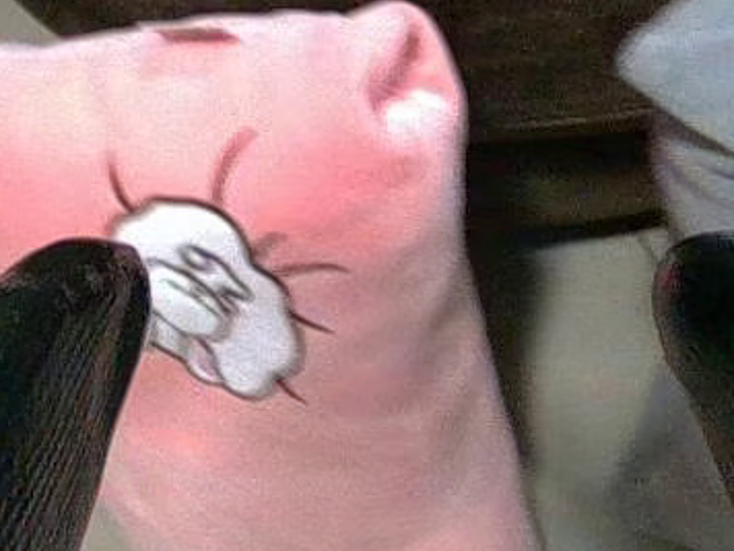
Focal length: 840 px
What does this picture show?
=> It shows a pink, pillow-like item with a white cartoon face on it, seen between two dark gripper fingers.
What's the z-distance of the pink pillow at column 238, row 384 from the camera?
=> approximately 304 mm
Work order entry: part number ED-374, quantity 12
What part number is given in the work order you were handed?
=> ED-374
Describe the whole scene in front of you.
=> A soft pink item that looks like a pillow, with a white cartoon animal face printed on it, fills much of the view. Two dark, ribbed gripper fingers reach in from the left and right edges. Behind it are a dark brown surface, and a pale grey or white fabric item sits at the upper right.
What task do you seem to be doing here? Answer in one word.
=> Grasping
